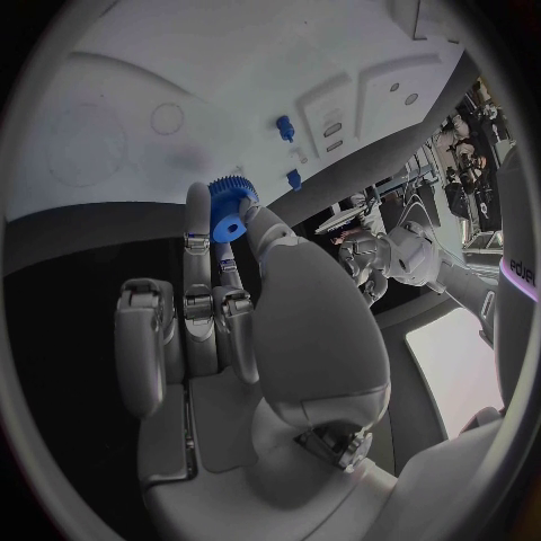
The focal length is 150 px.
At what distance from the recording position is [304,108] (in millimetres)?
106

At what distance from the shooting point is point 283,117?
115mm

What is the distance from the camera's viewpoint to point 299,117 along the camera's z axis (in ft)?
0.395

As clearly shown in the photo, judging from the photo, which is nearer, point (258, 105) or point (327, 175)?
point (258, 105)

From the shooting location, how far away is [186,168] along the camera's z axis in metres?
0.125

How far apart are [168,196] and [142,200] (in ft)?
0.100

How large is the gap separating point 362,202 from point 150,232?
5.787 feet

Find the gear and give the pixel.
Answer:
(230, 209)

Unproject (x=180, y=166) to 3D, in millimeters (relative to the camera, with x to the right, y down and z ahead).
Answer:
(-81, -79, 118)

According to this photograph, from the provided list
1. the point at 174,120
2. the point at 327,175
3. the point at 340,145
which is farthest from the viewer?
the point at 327,175

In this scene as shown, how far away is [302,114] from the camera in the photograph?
0.384 feet

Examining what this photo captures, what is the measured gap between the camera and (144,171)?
3.86 inches

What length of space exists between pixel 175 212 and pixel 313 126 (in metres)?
0.201

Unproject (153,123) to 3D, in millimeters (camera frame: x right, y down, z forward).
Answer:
(-77, -80, 68)

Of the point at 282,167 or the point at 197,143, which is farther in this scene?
the point at 282,167

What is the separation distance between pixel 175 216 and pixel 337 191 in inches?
17.98

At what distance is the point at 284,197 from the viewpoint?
12.96 inches

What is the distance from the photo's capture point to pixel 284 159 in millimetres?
183
